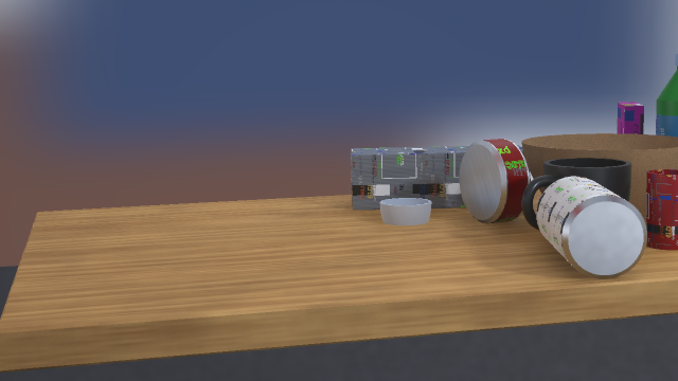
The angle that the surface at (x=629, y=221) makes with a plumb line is 0°.
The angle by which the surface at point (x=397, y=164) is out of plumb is 0°.
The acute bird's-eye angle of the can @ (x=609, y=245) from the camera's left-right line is 89°.
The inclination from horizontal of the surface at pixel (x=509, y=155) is 45°.
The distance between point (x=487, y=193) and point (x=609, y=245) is 25.1 cm.
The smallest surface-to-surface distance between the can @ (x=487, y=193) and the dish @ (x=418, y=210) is 3.3 cm.
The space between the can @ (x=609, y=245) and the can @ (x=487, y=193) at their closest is 10.0 cm.
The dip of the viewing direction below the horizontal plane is 8°.
